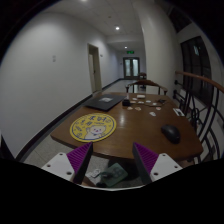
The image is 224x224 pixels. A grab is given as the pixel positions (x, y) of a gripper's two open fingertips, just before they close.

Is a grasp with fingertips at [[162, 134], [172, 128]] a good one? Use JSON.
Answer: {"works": true}

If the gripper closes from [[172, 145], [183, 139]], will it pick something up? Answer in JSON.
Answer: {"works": false, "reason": "slips"}

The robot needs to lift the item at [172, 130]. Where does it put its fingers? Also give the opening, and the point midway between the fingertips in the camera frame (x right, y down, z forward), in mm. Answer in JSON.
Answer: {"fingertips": [[168, 141], [180, 134]], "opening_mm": 87, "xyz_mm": [246, 103, 263]}

